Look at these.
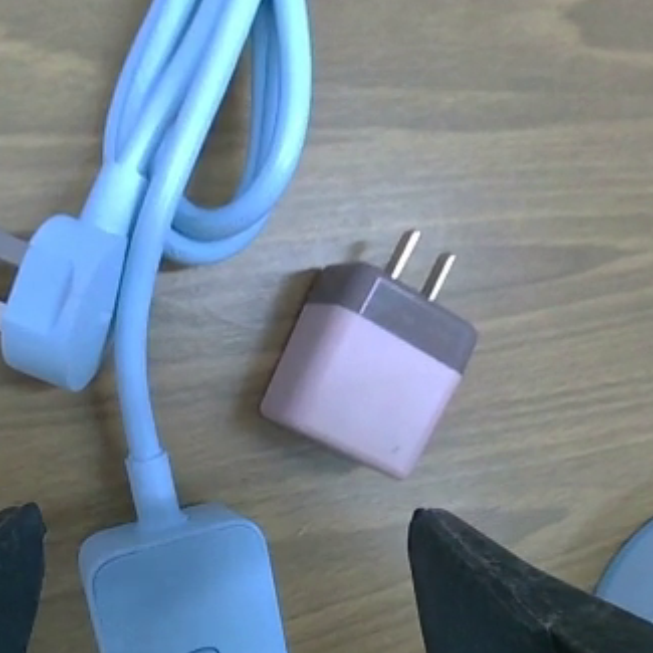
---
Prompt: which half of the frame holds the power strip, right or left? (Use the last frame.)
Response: Left

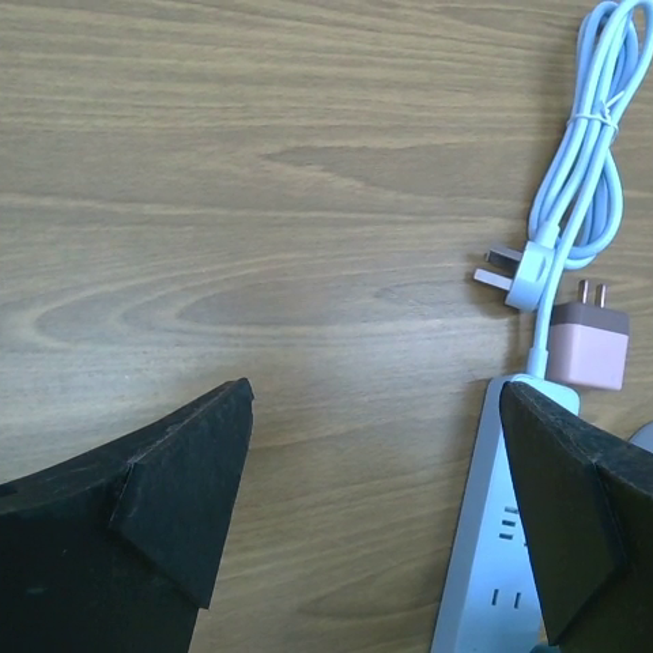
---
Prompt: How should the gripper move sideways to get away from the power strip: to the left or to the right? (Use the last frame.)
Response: Left

